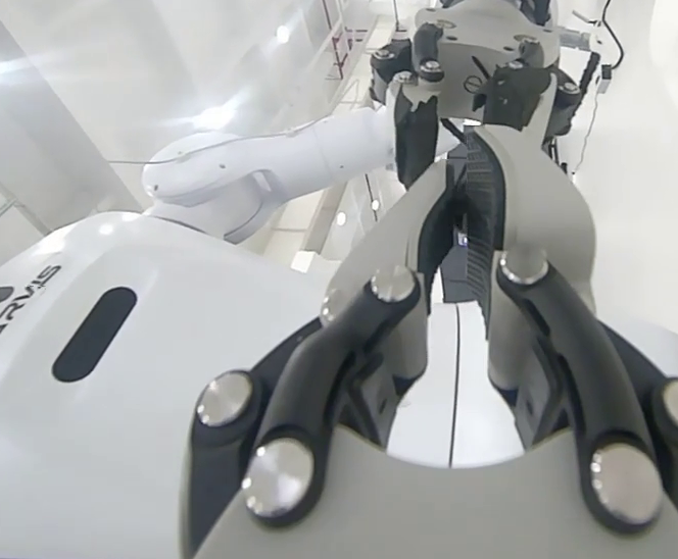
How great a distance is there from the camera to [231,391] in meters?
0.084

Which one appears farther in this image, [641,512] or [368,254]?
[368,254]

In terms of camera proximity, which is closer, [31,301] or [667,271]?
[31,301]

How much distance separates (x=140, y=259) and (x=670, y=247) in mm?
2289

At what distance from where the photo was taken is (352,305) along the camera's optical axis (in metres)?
0.088

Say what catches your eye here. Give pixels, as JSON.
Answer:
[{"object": "zip tie", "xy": [456, 128]}]

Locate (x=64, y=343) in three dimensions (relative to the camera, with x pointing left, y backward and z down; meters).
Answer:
(0.183, -0.403, 0.034)

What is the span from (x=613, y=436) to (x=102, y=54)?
537.4 centimetres

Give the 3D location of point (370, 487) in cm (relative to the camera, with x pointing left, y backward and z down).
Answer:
(-0.5, -7.0, 2.6)

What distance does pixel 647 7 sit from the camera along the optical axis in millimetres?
1942

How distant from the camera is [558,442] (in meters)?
0.066

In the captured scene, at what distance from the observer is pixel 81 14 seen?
4.246 metres

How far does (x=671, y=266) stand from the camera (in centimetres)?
191.3

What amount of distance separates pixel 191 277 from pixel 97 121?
4.921 meters

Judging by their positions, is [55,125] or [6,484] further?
[55,125]

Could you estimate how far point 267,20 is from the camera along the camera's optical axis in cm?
564.3

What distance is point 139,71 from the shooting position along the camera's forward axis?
187.76 inches

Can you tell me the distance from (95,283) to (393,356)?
1.269ft
